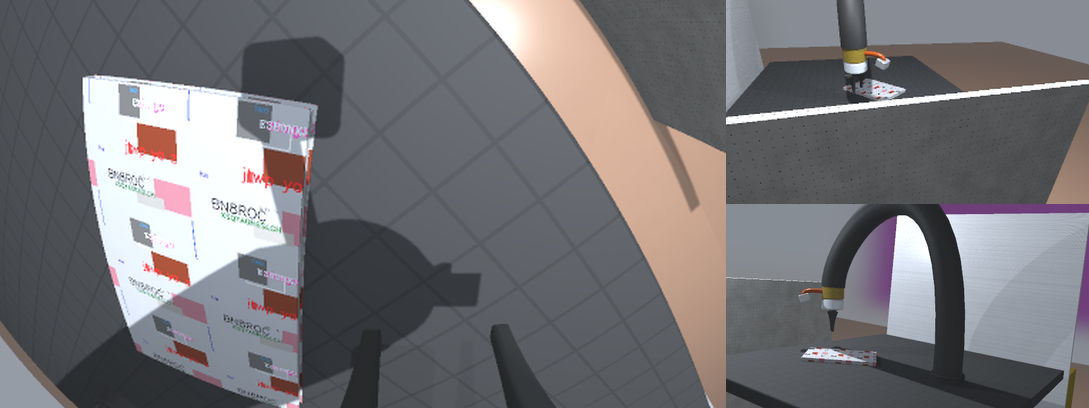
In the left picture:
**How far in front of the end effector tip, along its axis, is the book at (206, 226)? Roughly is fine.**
5 centimeters

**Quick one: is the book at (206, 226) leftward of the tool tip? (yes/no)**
yes

